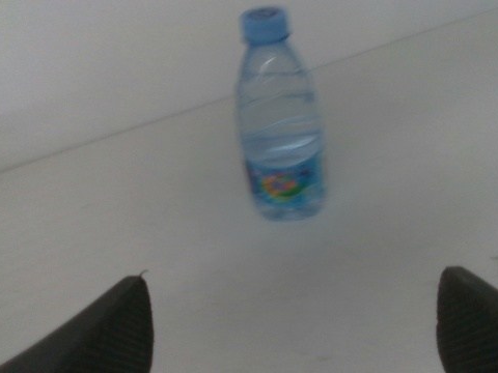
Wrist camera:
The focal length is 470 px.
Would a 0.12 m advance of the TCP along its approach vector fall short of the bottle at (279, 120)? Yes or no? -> Yes.
